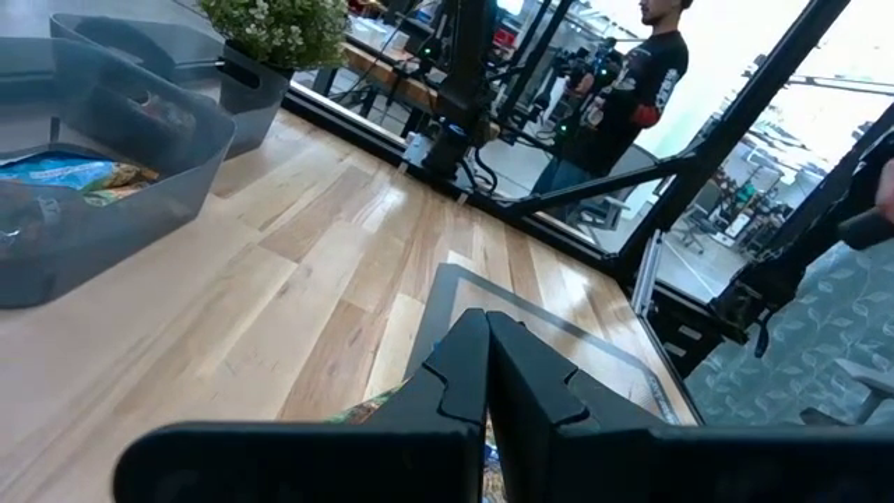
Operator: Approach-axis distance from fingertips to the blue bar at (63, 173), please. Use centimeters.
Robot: approximately 23.5cm
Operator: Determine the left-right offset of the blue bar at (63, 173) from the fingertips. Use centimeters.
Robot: 29.9cm left
